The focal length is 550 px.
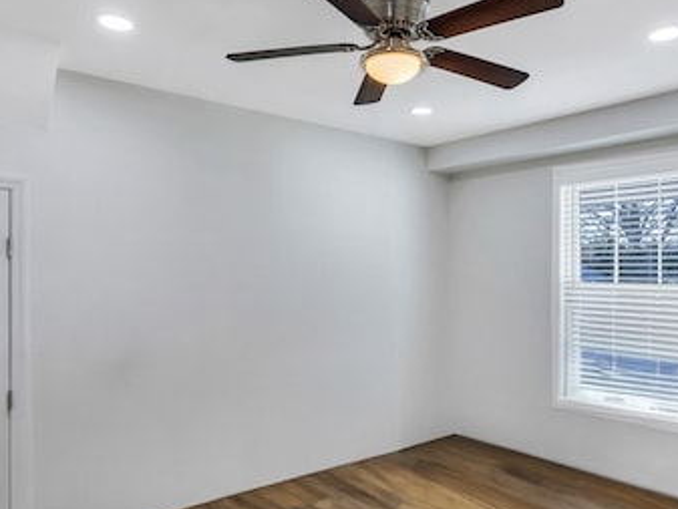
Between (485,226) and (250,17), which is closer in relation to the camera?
(250,17)

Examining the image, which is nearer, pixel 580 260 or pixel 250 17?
pixel 250 17

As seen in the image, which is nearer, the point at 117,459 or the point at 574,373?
the point at 117,459

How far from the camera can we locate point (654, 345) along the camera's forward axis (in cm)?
348

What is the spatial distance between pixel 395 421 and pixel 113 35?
130 inches

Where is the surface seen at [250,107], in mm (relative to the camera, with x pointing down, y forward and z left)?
(-936, 3596, 555)

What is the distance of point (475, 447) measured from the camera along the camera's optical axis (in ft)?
14.4

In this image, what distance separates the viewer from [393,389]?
4.38 metres

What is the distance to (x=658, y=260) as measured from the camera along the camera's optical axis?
137 inches

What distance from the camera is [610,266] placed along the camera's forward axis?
3757mm

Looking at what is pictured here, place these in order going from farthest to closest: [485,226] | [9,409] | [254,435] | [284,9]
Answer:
[485,226]
[254,435]
[9,409]
[284,9]

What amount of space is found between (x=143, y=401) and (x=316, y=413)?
4.08 ft

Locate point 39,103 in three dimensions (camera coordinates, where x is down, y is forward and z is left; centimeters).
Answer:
(-77, 292, 152)

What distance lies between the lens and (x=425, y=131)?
414cm

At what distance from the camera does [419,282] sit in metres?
4.60

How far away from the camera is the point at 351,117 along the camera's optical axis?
3794 millimetres

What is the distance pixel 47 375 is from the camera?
291cm

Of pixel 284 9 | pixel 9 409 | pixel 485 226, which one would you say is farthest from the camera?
pixel 485 226

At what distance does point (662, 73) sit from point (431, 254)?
2265 millimetres

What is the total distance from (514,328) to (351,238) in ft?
4.88

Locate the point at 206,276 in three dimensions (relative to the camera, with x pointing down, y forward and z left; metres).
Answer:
(0.14, 3.46, 0.81)

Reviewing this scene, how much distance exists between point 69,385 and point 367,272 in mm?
2145

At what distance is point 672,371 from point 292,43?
9.91 ft
